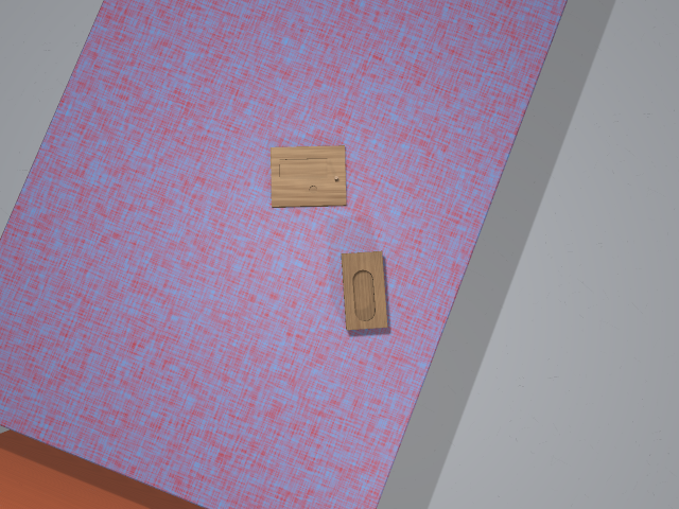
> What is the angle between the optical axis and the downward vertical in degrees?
4
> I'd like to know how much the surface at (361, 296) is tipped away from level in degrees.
0
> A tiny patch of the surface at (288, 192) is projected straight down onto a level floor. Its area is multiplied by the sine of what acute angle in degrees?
90
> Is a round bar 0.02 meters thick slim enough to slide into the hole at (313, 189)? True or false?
False
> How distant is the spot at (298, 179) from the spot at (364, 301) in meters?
0.17
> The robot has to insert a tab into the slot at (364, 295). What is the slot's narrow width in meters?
0.02
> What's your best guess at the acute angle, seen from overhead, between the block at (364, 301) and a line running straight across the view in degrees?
86
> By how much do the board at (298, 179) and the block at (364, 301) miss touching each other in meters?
0.06
